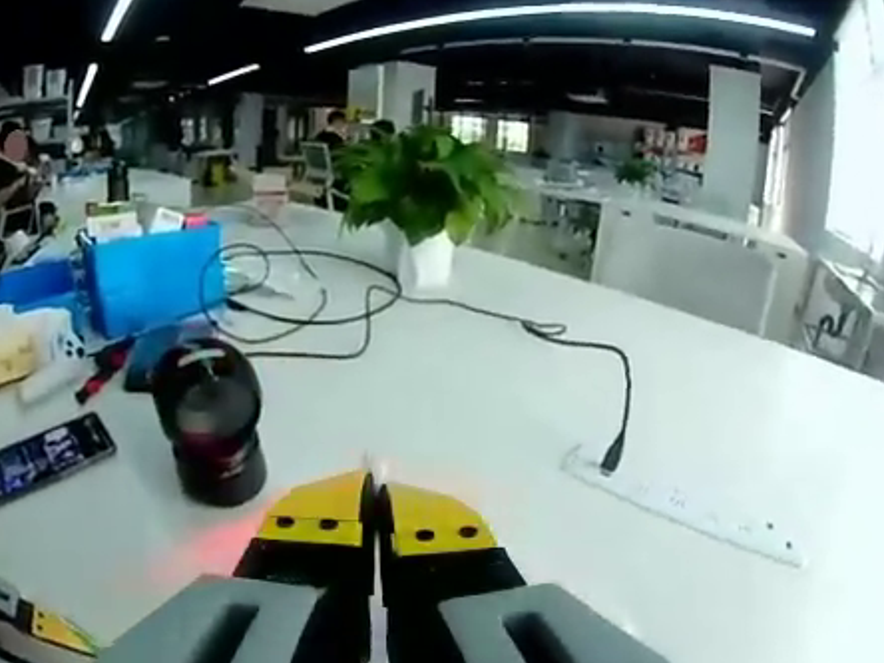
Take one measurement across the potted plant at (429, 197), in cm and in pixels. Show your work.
Physical size ≈ 25.7 cm
Edge pixels: (371, 137), (468, 238)
Apparent size = sqrt((468 - 371)^2 + (238 - 137)^2) = 140 px
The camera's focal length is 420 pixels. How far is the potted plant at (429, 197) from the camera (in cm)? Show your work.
Depth = focal length * physical size / apparent size = 420 * 25.7 / 140 = 77.1 cm
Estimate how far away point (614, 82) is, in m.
4.429
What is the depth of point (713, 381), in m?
0.489
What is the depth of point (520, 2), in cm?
325.1
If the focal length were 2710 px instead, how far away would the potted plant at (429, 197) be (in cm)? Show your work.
Depth = focal length * physical size / apparent size = 2710 * 25.7 / 140 = 497.5 cm
